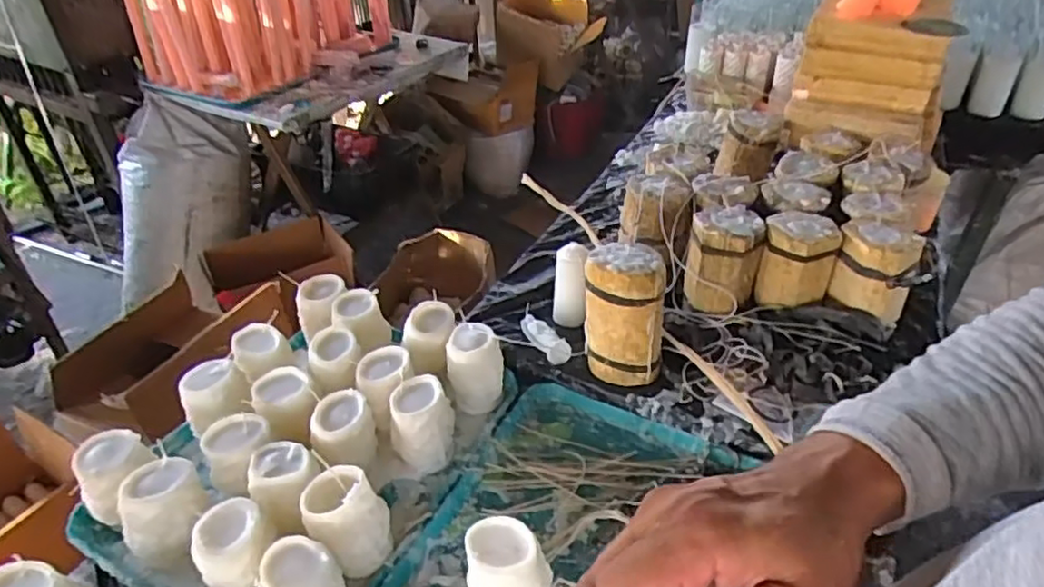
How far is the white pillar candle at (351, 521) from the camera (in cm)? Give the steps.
Endpoints: (315, 477), (379, 567)
Real size: about 11.1 cm
Apparent size = sqrt((379 - 315)^2 + (567 - 477)^2) = 110 px
Focal length: about 660 px
Depth = focal length * real size / apparent size = 660 * 11.1 / 110 = 66.6 cm
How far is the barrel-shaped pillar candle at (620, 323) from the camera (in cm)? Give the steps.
Endpoints: (624, 243), (624, 387)
Real size: about 17.6 cm
Apparent size = 387 - 243 = 144 px
Depth = focal length * real size / apparent size = 660 * 17.6 / 144 = 80.7 cm
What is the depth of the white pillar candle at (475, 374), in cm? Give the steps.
Endpoints: (473, 322), (477, 415)
Real size: about 11.7 cm
Apparent size = sqrt((477 - 473)^2 + (415 - 322)^2) = 93 px
Depth = focal length * real size / apparent size = 660 * 11.7 / 93 = 83.0 cm
